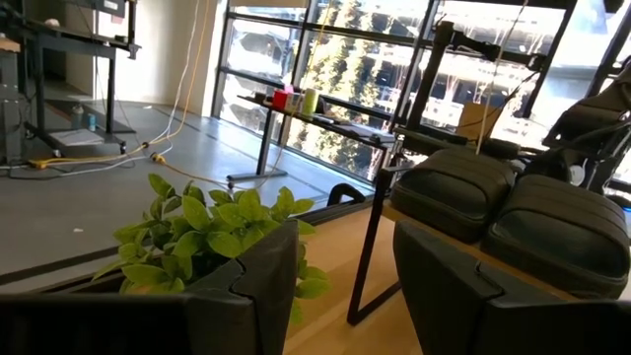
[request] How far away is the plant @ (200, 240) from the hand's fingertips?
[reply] 5.2 in
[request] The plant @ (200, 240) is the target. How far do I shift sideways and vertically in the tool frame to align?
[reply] 3.4 in to the left, 2.0 in down
